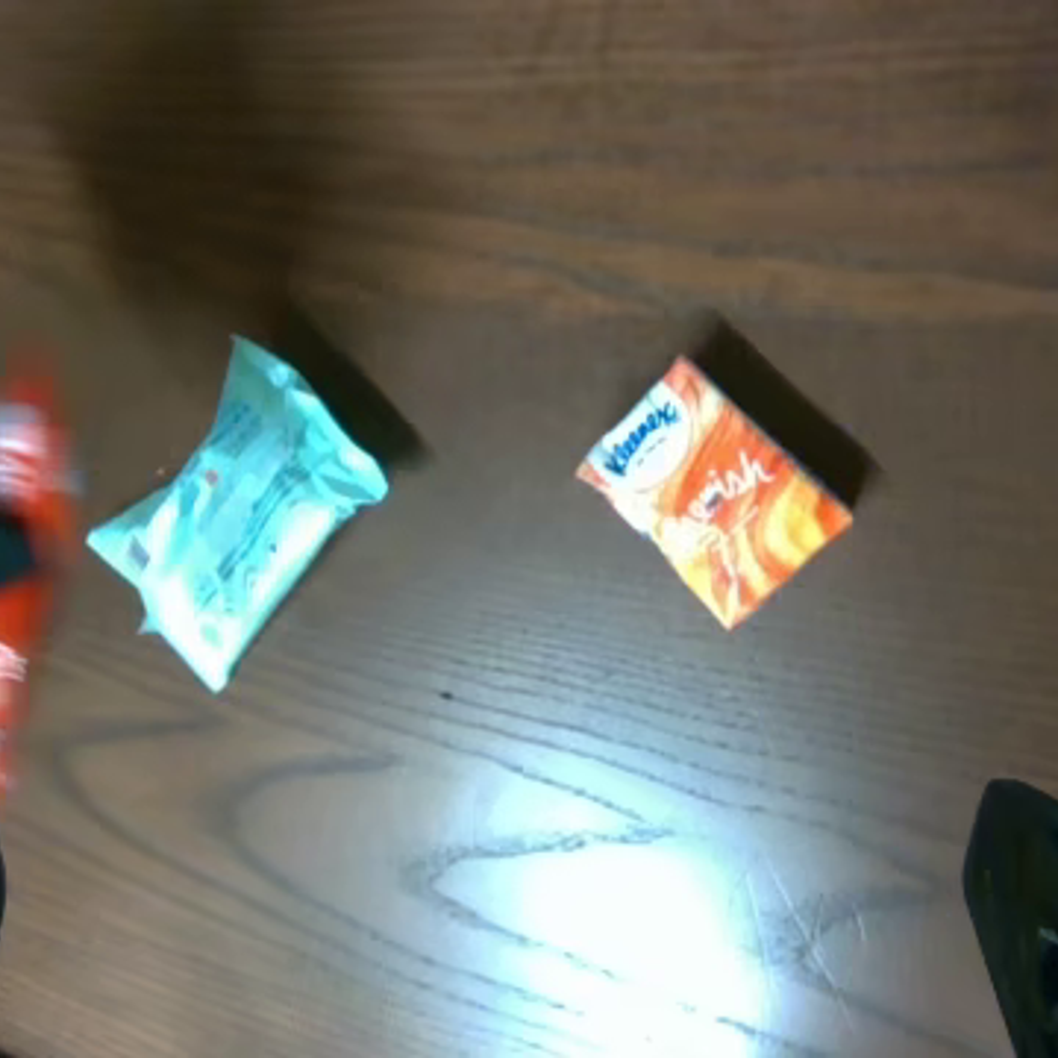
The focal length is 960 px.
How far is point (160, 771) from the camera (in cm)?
42.5
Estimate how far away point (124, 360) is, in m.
0.415
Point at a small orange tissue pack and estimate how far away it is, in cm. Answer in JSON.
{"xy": [706, 486], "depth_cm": 29.4}
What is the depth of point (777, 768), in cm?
32.4
